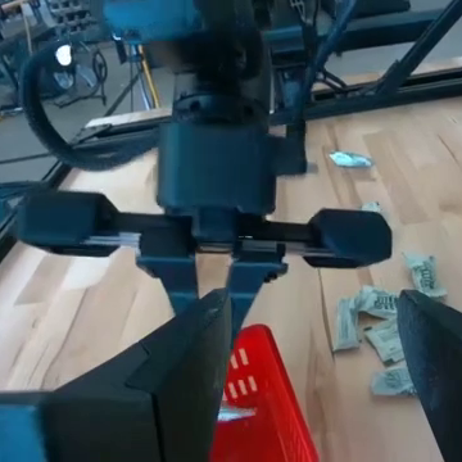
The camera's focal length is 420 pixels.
Prompt: side-to-side offset of the red latticed basket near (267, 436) from fingertips
In centimeters, please.
Response: left: 1.7 cm

Prompt: How far does the TCP still need to travel forward to reach the level of the red latticed basket in centimeters?
Response: 10.4 cm

